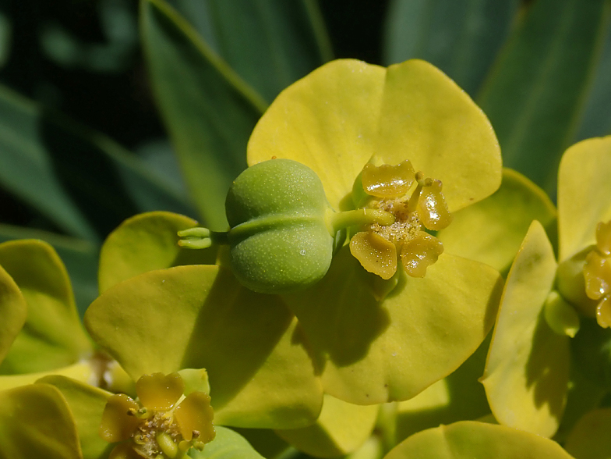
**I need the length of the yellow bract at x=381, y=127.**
0.010 meters

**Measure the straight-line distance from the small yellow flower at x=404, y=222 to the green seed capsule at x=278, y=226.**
0.006 meters

